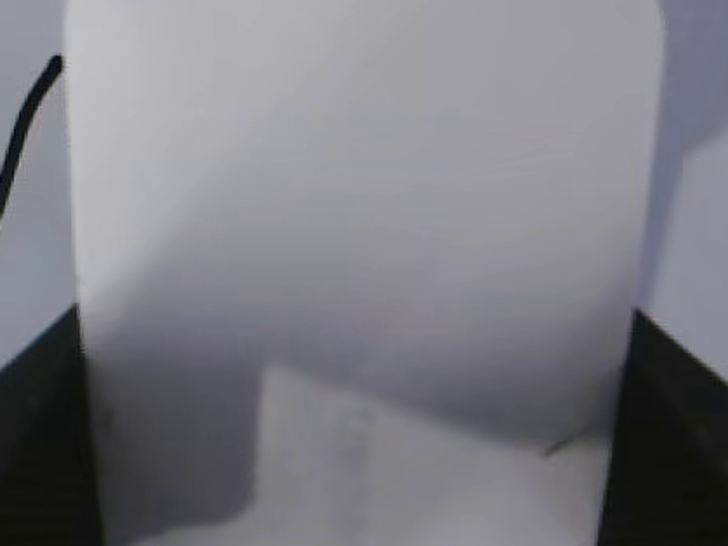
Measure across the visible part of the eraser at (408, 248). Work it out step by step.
Actual size ≈ 5.9 cm
Edges: (75, 248), (641, 248)
Size in pixels = 641 - 75 = 566 px
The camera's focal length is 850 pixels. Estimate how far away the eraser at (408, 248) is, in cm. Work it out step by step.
Depth = focal length * actual size / size in pixels = 850 * 5.9 / 566 = 8.9 cm
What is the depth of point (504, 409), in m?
0.094
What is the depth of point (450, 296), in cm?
9.0
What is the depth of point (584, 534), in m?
0.100
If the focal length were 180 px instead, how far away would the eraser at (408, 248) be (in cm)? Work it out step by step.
Depth = focal length * actual size / size in pixels = 180 * 5.9 / 566 = 1.9 cm
